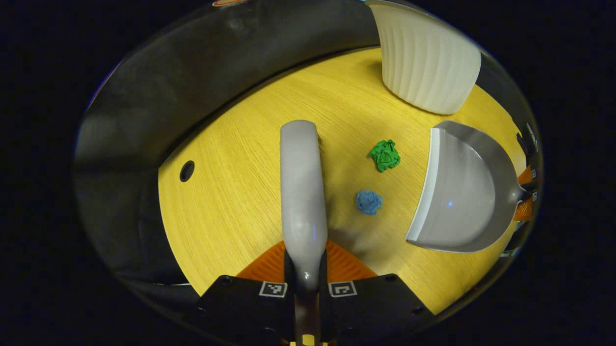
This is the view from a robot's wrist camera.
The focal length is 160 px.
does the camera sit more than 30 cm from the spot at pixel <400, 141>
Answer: No.
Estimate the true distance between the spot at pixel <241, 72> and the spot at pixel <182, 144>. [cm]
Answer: Approx. 23.4 cm.
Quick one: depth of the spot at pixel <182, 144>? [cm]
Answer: Approx. 28.8 cm.
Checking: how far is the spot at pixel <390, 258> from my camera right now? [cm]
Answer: Approx. 14.2 cm.
